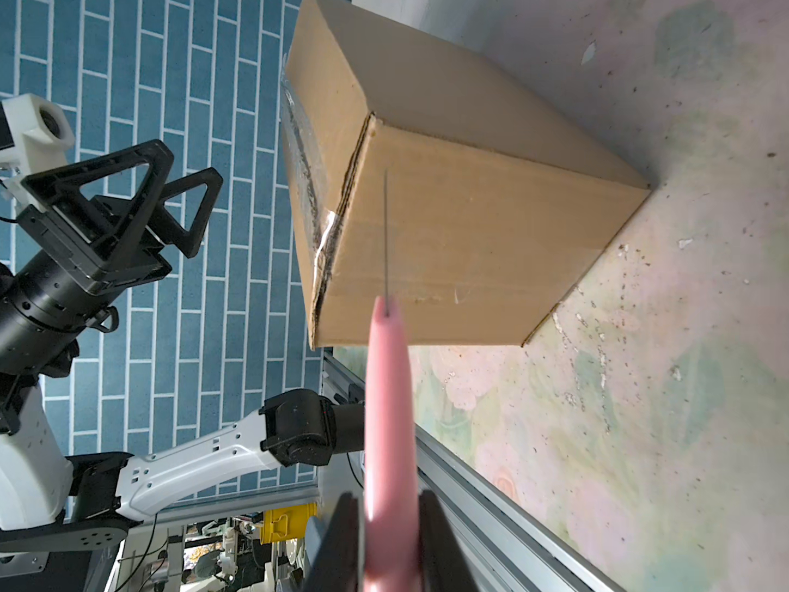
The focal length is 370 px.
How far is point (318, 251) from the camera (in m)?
0.183
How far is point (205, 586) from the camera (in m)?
1.134
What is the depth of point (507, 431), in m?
0.299
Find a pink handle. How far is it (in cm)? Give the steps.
Position in the image: (391, 469)
Endpoints: (364, 455), (414, 453)
Span in the image = √((414 - 364)² + (455 - 453)²) = 50 px
Real span ≈ 1.1 cm
Distance = focal length × real span / span in the image = 370 × 1.1 / 50 = 8.1 cm
